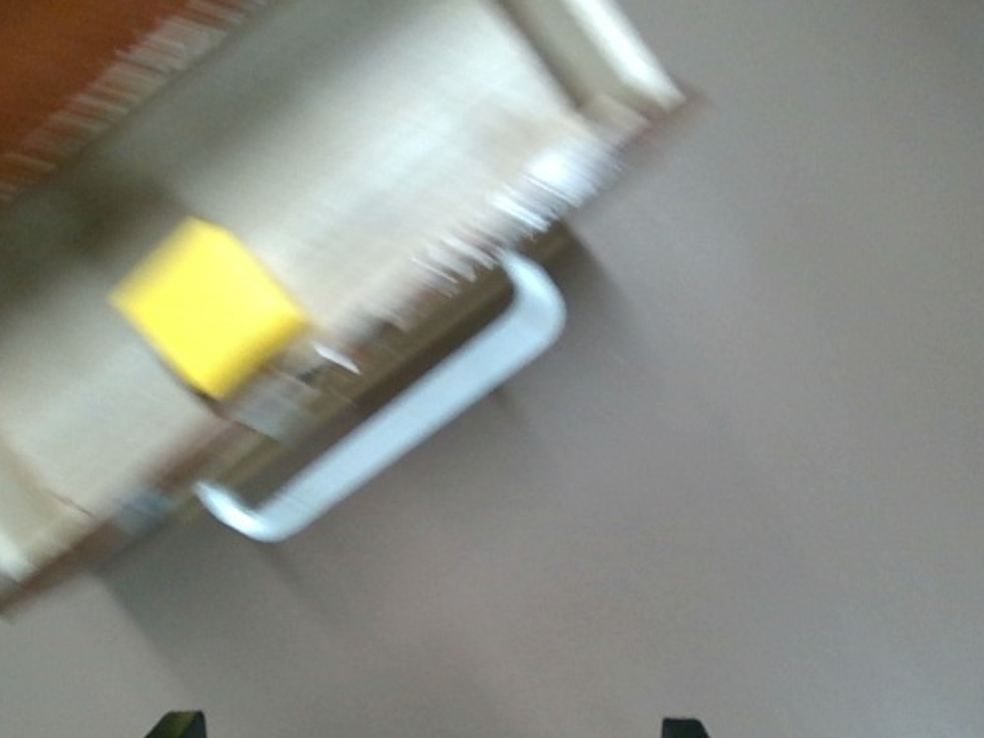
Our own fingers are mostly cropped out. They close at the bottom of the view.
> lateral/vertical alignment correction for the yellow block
Left 103 mm and up 105 mm.
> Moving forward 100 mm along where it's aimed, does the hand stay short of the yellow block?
Yes.
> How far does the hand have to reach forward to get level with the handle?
159 mm.
